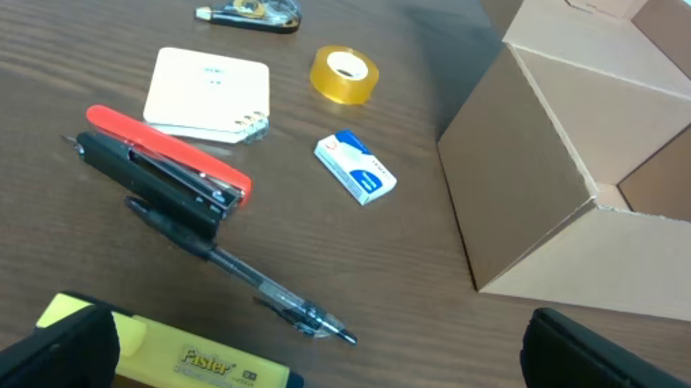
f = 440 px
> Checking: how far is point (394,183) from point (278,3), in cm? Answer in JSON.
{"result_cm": 21.6}
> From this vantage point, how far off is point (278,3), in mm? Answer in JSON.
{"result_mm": 398}
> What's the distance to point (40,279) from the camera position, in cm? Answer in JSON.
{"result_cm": 19.9}
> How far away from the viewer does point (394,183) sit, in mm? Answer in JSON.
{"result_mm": 301}
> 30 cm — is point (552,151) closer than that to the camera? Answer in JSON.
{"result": true}
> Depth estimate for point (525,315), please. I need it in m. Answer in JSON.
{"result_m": 0.292}
